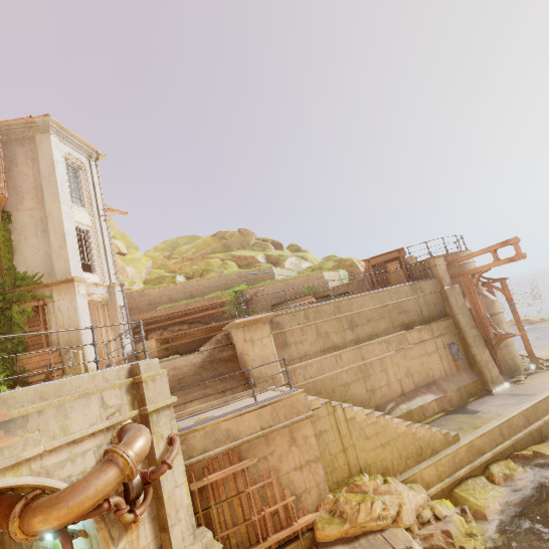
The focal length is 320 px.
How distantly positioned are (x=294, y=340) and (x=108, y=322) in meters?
10.3

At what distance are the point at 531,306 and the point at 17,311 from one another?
85688 millimetres

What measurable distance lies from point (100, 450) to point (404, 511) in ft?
26.7

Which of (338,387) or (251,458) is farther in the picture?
(338,387)

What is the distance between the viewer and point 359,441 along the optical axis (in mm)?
9654

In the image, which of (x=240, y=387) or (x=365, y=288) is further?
(x=365, y=288)

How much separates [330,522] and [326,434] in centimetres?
207

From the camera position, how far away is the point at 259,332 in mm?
11691

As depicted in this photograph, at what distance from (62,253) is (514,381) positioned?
74.0 feet

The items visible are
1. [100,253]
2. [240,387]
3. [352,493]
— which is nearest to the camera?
[352,493]

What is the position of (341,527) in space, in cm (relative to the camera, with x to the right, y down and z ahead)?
(173, 657, 822)

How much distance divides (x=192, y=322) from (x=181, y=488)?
43.5ft

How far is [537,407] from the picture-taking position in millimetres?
12834

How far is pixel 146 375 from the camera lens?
708 cm

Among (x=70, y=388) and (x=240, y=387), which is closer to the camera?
(x=70, y=388)

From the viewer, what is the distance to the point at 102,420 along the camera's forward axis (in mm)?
6231

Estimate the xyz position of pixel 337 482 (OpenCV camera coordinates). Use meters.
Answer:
(1.78, 5.93, 9.05)

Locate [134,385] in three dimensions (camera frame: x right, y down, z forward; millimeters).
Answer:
(-3113, 2481, 7027)

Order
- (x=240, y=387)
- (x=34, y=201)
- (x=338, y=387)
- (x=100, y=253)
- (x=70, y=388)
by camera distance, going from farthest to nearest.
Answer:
1. (x=100, y=253)
2. (x=34, y=201)
3. (x=338, y=387)
4. (x=240, y=387)
5. (x=70, y=388)

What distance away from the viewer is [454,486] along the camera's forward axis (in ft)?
33.8

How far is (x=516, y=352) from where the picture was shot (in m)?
17.3

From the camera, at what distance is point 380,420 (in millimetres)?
10137

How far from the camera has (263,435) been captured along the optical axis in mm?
8436
